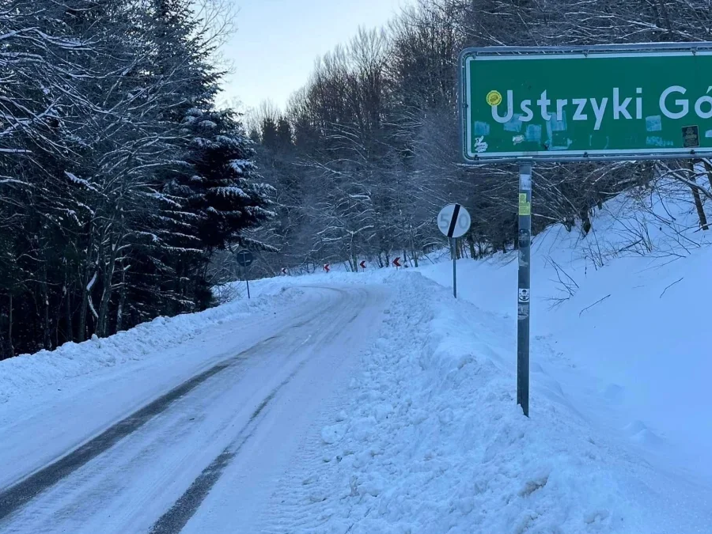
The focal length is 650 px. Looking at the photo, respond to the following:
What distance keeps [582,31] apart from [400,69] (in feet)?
122

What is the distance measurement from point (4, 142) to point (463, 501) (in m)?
12.9

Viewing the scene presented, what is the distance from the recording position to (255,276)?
231 feet

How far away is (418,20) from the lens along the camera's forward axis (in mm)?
42599

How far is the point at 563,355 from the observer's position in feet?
32.8

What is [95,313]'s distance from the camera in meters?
20.8

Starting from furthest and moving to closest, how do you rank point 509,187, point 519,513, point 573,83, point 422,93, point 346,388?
point 422,93 > point 509,187 > point 346,388 > point 573,83 > point 519,513

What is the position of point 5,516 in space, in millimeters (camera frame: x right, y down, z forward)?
(-2556, 1822, 4754)

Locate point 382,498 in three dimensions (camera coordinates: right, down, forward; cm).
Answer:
(19, 161, 449)

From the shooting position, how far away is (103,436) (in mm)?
6704

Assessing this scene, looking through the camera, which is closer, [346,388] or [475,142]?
[475,142]

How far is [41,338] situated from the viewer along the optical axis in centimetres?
2254

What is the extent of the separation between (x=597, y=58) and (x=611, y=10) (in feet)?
32.8

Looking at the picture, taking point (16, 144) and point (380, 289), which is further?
point (380, 289)

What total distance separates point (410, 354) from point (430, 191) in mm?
23052

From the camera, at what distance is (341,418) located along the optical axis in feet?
23.1

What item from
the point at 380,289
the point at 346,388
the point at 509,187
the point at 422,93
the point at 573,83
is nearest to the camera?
the point at 573,83

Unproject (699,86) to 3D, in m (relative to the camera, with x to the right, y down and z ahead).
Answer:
(2.17, -1.14, 4.04)

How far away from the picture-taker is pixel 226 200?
79.6 ft

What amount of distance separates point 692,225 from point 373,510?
1152 cm

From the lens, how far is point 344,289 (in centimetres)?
3009

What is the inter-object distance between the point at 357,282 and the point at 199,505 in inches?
1284

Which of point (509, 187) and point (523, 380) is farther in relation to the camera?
point (509, 187)
